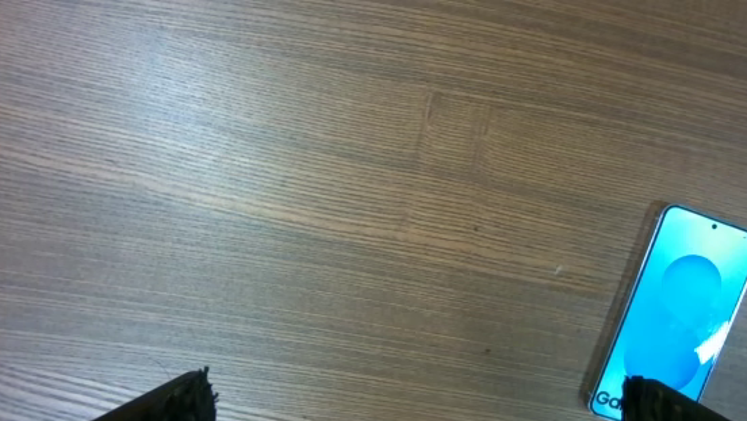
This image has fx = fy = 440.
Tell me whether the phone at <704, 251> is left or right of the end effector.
Hmm, right.

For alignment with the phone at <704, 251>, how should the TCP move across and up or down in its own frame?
The gripper should go 178 mm right and 54 mm down.

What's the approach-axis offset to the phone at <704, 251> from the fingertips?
It's 178 mm.

